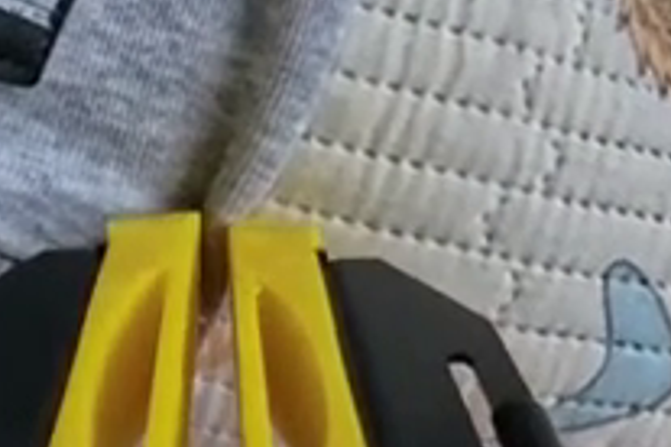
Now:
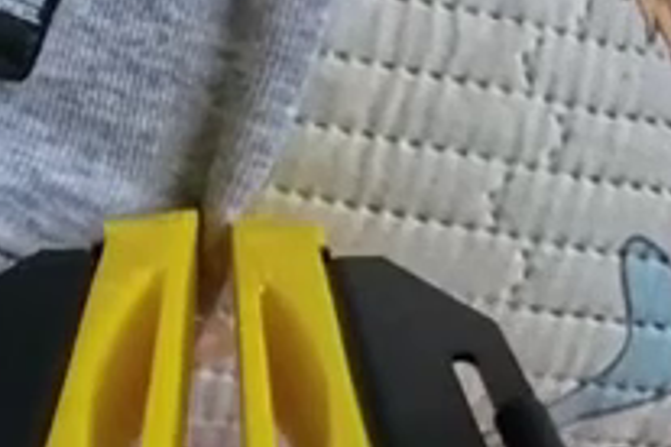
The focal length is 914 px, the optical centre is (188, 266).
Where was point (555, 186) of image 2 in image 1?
[548, 210]
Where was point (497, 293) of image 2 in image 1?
[488, 308]
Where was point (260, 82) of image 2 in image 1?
[272, 96]
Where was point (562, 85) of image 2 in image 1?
[558, 112]
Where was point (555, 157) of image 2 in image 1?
[549, 181]
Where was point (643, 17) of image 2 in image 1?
[634, 50]
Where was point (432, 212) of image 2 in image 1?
[429, 230]
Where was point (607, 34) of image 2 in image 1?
[601, 63]
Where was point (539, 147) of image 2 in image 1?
[534, 171]
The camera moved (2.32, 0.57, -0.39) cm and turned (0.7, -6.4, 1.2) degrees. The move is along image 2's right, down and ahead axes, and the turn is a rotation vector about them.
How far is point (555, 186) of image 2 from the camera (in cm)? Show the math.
Same point in image 1: (548, 210)
Lens distortion: too large to triangulate
Estimated depth ≈ 20.2 cm
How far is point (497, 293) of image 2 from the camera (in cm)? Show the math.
Same point in image 1: (488, 308)
Lens distortion: too large to triangulate
Estimated depth ≈ 20.7 cm
